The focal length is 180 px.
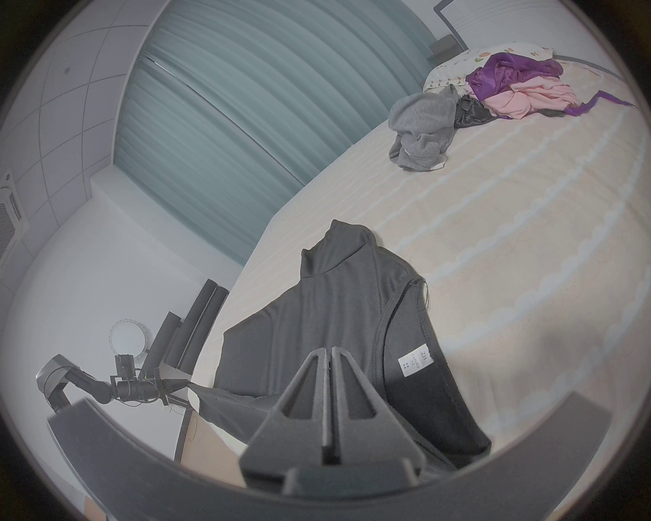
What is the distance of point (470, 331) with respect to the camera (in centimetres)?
12.2

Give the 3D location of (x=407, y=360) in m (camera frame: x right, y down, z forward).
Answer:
(0.080, 0.097, 0.147)

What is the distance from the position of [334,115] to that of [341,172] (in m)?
0.861

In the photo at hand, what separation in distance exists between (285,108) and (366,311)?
1653 mm

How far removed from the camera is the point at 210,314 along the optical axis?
6.318ft

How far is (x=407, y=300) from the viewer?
186 mm

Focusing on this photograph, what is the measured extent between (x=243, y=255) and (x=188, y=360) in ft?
5.251

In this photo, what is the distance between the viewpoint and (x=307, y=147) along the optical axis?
137.0 centimetres

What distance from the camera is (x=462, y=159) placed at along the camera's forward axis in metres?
0.239

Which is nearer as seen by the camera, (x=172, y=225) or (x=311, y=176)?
(x=311, y=176)

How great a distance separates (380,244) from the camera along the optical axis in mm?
281

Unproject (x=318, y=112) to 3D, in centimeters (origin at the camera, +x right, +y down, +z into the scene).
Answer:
(-5.3, -119.7, 115.6)

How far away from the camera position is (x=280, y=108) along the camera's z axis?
1147 mm

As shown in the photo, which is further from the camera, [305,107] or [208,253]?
[208,253]

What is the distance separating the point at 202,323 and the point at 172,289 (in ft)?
1.968

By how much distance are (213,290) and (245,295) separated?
187.3 centimetres

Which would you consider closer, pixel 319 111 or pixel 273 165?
pixel 319 111

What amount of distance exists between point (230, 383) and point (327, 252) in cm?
39.8

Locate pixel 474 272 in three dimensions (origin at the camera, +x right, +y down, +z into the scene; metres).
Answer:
(0.154, 0.012, 0.148)

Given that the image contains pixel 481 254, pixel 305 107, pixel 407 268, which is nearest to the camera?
pixel 481 254

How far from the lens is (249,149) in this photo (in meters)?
1.416

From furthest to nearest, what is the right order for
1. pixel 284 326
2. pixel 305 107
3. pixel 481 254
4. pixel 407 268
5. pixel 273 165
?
pixel 273 165, pixel 305 107, pixel 284 326, pixel 407 268, pixel 481 254

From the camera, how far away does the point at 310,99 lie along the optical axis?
108.9cm
